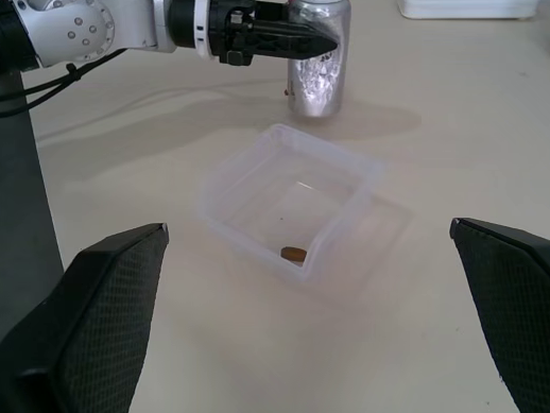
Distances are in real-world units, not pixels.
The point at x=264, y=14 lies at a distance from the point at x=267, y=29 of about 2.2 centimetres.
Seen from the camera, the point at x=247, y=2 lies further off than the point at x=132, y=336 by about 26.4 centimetres.
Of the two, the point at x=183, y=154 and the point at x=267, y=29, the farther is the point at x=183, y=154.
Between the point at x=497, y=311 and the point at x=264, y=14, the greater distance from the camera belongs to the point at x=264, y=14.
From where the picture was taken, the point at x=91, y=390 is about 6.3 centimetres away.
